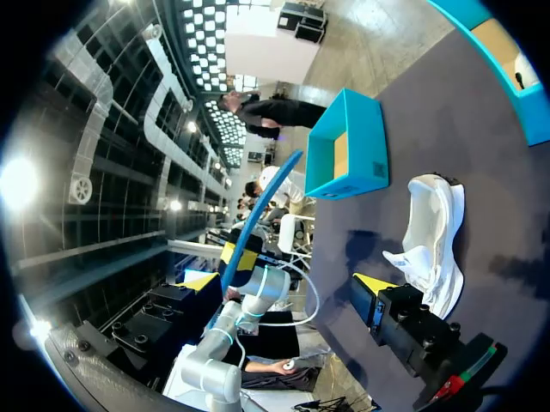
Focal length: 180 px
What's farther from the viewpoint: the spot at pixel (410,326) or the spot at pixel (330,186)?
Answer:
the spot at pixel (330,186)
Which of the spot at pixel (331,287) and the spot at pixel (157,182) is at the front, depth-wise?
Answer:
the spot at pixel (331,287)
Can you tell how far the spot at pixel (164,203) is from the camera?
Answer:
212.5 inches
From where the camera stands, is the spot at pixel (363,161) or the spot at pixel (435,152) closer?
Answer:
the spot at pixel (435,152)
